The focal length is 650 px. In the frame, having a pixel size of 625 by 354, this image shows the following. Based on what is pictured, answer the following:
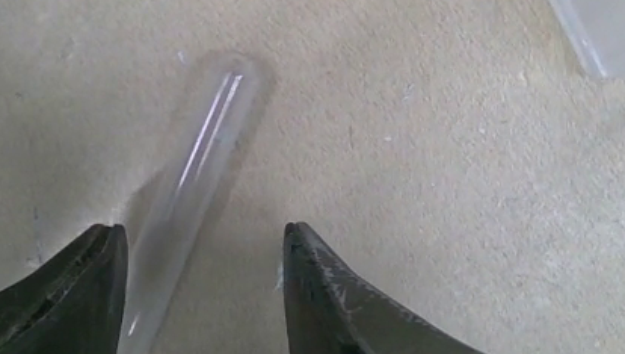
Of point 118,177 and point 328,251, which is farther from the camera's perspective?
point 118,177

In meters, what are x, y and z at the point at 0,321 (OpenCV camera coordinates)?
(-0.042, 0.019, 0.084)

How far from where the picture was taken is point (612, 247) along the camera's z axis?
165 millimetres

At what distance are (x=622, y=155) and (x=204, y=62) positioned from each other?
0.334ft

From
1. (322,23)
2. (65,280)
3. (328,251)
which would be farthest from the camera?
(322,23)

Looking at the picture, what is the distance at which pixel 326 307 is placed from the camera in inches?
3.78

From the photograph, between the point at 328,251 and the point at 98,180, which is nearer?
the point at 328,251

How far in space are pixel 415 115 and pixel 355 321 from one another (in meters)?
0.078

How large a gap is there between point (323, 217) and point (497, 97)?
50mm

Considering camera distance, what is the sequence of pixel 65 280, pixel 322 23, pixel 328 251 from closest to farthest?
pixel 65 280
pixel 328 251
pixel 322 23

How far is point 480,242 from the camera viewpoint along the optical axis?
6.44 inches

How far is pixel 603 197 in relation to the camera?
16.4 centimetres

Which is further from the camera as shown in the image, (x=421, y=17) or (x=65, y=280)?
(x=421, y=17)

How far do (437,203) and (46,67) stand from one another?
0.332ft

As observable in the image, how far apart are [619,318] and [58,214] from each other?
0.139 metres

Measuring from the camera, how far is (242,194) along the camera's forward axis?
15.9cm

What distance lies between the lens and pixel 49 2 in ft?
0.496

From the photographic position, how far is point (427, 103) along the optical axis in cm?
15.9

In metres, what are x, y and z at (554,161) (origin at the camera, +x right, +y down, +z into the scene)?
(0.057, -0.004, 0.162)

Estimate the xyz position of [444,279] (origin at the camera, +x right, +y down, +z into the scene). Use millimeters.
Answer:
(31, 24, 164)

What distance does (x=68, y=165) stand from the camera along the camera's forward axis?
156 mm

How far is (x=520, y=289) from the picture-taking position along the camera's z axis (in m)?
0.165

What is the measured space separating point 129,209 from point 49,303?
0.223 ft
